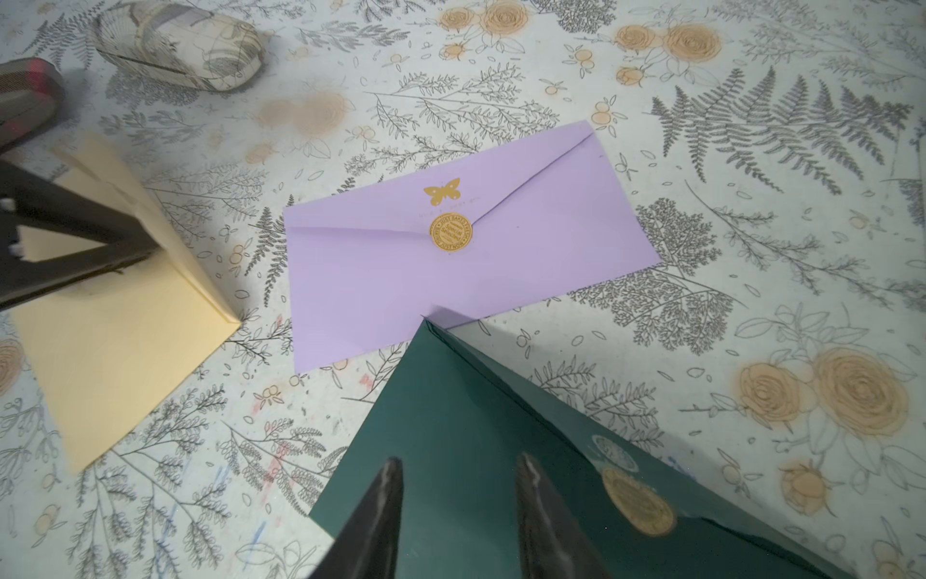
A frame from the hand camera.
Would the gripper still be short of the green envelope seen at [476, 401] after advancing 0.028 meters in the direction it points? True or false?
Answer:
true
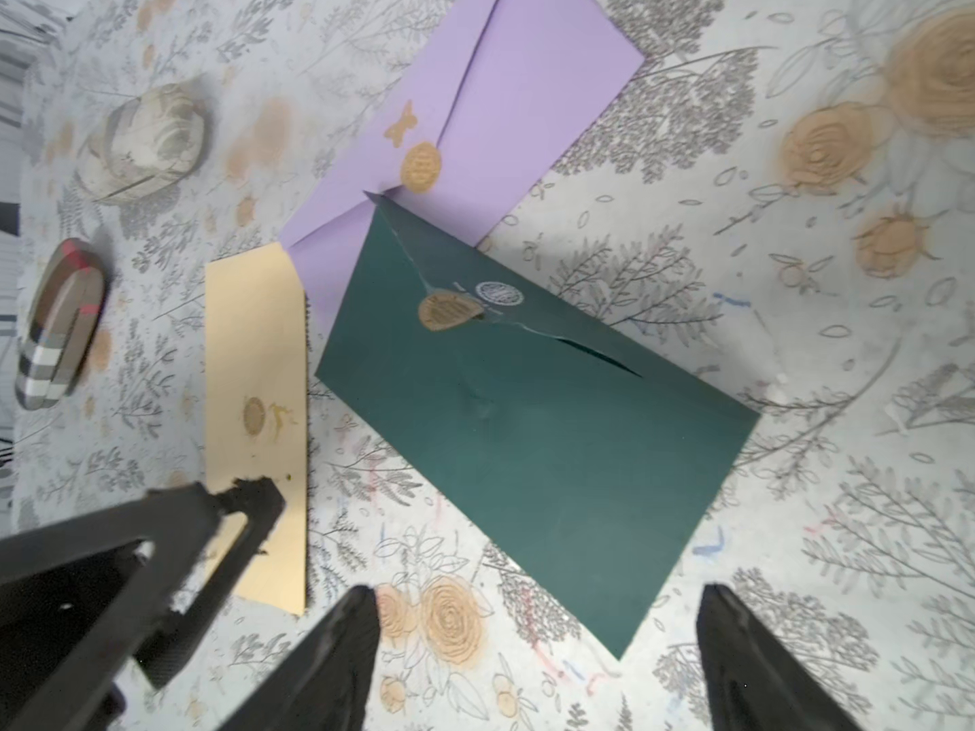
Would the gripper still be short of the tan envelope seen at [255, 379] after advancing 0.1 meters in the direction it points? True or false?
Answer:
true
